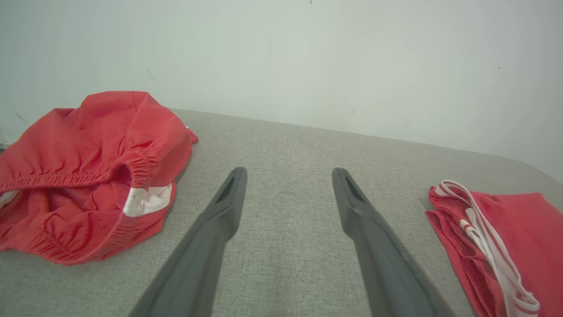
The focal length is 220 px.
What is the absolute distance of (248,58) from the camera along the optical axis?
1.835 feet

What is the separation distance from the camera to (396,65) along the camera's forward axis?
571mm

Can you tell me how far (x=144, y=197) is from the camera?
0.590ft

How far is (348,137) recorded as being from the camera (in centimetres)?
44.4

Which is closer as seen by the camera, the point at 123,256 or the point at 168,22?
the point at 123,256

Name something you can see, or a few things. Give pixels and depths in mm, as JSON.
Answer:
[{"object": "crumpled garment", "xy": [83, 172], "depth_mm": 211}, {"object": "folded garment", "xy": [506, 237], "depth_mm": 207}]

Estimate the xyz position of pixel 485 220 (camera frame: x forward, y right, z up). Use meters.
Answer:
(0.217, 0.220, -0.058)

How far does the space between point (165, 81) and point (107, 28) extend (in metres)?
0.179

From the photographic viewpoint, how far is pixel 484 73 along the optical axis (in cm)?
58.2

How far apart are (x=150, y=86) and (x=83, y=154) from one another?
460 mm

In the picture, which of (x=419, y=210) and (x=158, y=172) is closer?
(x=158, y=172)

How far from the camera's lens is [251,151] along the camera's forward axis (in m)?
0.327

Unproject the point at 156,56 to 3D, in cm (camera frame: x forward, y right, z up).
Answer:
(55.1, -33.3, 29.6)

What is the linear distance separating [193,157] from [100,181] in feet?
0.376

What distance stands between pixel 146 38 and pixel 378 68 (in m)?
0.620

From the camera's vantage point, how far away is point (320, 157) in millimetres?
339

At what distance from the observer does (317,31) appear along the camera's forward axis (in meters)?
0.528
